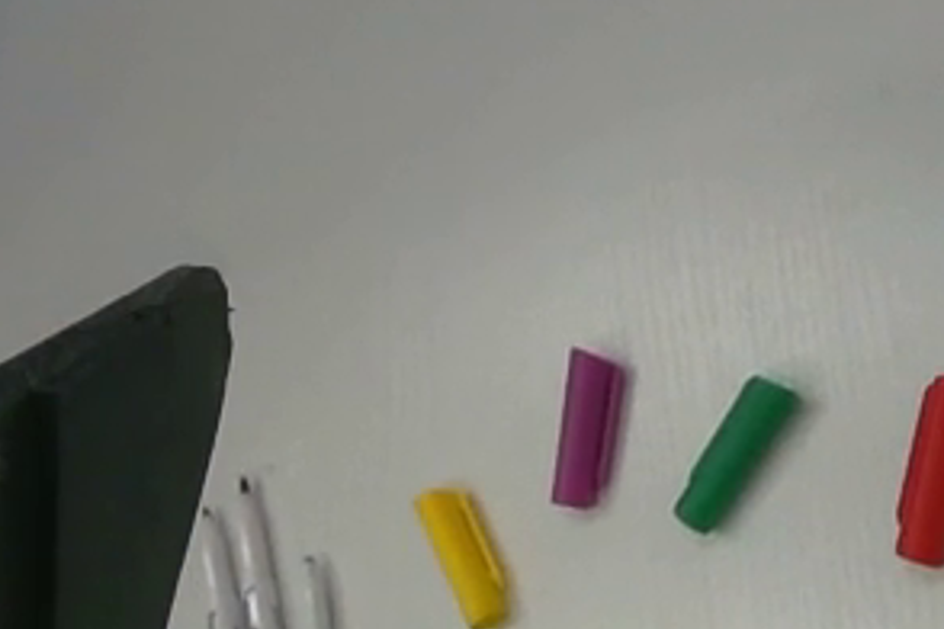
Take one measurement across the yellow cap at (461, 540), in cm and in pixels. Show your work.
True size ≈ 4.1 cm
Edge pixels: (438, 490), (499, 624)
Size in pixels = √((499 - 438)² + (624 - 490)²) = 147 px
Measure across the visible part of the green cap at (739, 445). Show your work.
True size ≈ 4.1 cm
Edge pixels: (686, 525), (779, 386)
Size in pixels = √((779 - 686)² + (525 - 386)²) = 167 px
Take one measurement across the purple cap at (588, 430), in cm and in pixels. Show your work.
True size ≈ 3.9 cm
Edge pixels: (578, 508), (598, 359)
Size in pixels = √((598 - 578)² + (508 - 359)²) = 150 px
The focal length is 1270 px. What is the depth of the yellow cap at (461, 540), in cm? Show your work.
Distance from the camera = focal length × true size / size in pixels = 1270 × 4.1 / 147 = 35.4 cm
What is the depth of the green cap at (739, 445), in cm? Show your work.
Distance from the camera = focal length × true size / size in pixels = 1270 × 4.1 / 167 = 31.2 cm
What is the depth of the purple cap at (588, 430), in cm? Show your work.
Distance from the camera = focal length × true size / size in pixels = 1270 × 3.9 / 150 = 33.0 cm
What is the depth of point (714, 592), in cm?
30.3
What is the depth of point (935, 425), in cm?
27.4
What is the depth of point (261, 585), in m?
0.389
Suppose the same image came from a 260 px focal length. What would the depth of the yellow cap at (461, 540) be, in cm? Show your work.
Distance from the camera = focal length × true size / size in pixels = 260 × 4.1 / 147 = 7.3 cm
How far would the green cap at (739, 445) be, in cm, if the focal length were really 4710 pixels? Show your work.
Distance from the camera = focal length × true size / size in pixels = 4710 × 4.1 / 167 = 115.6 cm
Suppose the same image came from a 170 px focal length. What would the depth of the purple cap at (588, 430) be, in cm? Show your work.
Distance from the camera = focal length × true size / size in pixels = 170 × 3.9 / 150 = 4.4 cm
